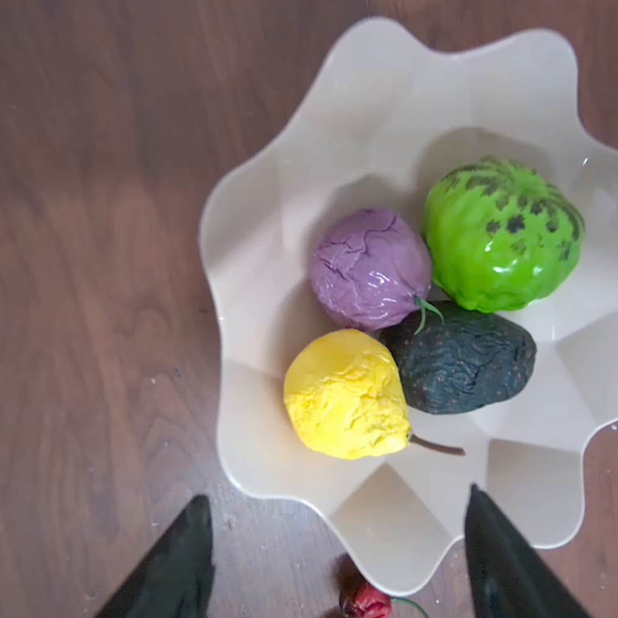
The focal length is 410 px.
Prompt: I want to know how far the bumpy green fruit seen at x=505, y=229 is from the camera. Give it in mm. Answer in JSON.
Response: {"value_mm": 183}

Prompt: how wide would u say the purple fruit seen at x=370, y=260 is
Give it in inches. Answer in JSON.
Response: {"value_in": 2.2}

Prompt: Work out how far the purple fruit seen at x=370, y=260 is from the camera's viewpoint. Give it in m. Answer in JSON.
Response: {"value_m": 0.188}

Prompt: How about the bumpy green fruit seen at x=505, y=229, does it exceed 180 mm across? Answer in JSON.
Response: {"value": false}

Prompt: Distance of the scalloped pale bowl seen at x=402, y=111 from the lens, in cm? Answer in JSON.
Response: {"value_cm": 22.4}

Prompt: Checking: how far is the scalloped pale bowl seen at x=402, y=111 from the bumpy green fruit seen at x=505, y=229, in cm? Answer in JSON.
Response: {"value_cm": 8.5}

